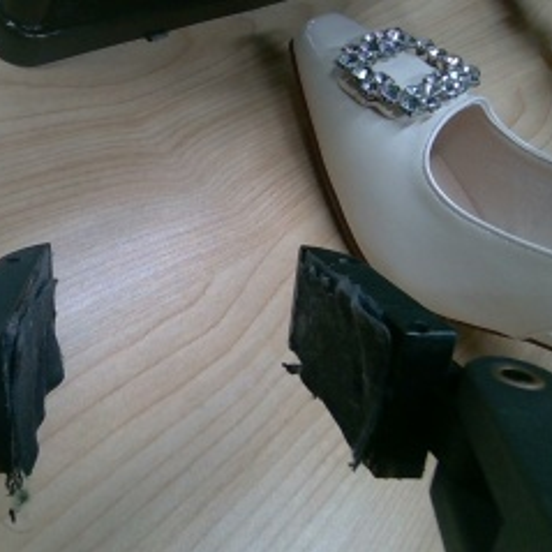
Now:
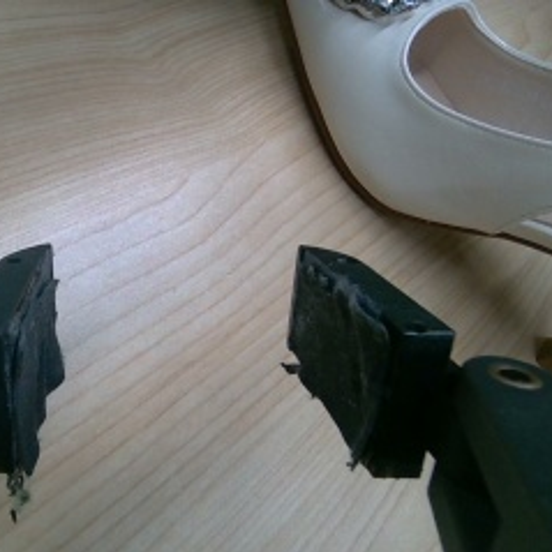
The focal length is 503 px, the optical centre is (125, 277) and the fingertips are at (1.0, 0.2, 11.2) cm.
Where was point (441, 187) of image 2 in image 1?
[463, 288]
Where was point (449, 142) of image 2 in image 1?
[474, 249]
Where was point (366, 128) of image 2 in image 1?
[387, 226]
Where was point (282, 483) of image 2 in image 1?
out of view
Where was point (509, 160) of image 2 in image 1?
[537, 273]
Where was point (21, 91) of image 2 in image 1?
[42, 194]
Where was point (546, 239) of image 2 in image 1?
out of view
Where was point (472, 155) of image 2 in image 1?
[498, 265]
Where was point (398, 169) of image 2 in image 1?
[419, 266]
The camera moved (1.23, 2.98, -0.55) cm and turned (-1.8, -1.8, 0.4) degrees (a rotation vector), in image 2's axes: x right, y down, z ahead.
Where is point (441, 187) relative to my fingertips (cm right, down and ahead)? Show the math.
Same point in image 1: (463, 288)
Lens distortion: small
Corrected for the turn = (463, 288) rotated by (1.8, 1.8, -0.4) degrees = (486, 270)
Disparity in y = 270 - 187 = 83 px
Pixels from centre = 270 - 277 = -7 px
Depth = (focal length * move down - pixels from centre * move ahead) / disparity = (503 * 2.98 - (-7) * (-0.55)) / 83 = (1498.94 - 3.85) / 83 = 1495.09 / 83 = 18.0 cm
Right of the camera = (x - centre x) * depth / focal length = (441 - 125) * 18.0 / 503 = 11.3 cm
Down from the camera = (y - centre y) * depth / focal length = (187 - 277) * 18.0 / 503 = -3.2 cm
Offset = (right, down, depth) - fingertips = (11.3, -3.2, 18.0) - (1.0, 0.2, 11.2) = (10.3, -3.4, 6.8) cm
Is that point where the fingertips would close? no
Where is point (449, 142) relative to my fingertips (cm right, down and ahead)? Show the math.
Same point in image 1: (474, 249)
Lens distortion: small
Corrected for the turn = (474, 249) rotated by (1.8, 1.8, -0.4) degrees = (499, 230)
Disparity in y = 230 - 142 = 88 px
Pixels from centre = 230 - 277 = -47 px
Depth = (focal length * move down - pixels from centre * move ahead) / disparity = (503 * 2.98 - (-47) * (-0.55)) / 88 = (1498.94 - 25.85) / 88 = 1473.09 / 88 = 16.7 cm
Right of the camera = (x - centre x) * depth / focal length = (449 - 125) * 16.7 / 503 = 10.8 cm
Down from the camera = (y - centre y) * depth / focal length = (142 - 277) * 16.7 / 503 = -4.5 cm
Offset = (right, down, depth) - fingertips = (10.8, -4.5, 16.7) - (1.0, 0.2, 11.2) = (9.8, -4.7, 5.5) cm
Is that point where the fingertips would close? no
